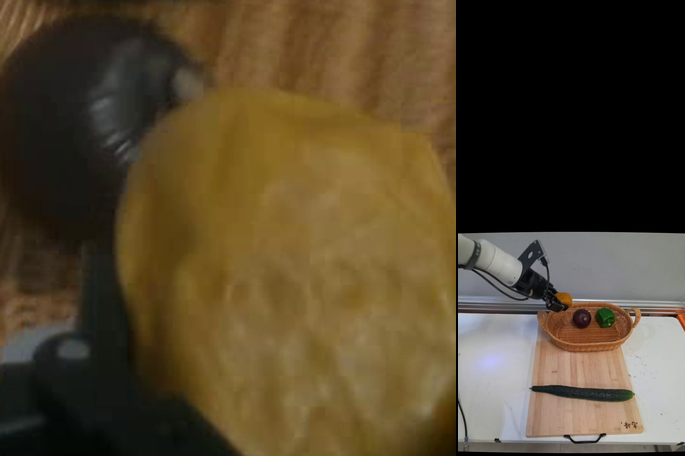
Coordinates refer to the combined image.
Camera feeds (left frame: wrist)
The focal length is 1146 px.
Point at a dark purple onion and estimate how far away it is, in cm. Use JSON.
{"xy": [78, 120], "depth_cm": 34.7}
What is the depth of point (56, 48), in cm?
36.1
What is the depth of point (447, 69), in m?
0.397
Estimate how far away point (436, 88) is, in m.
0.395
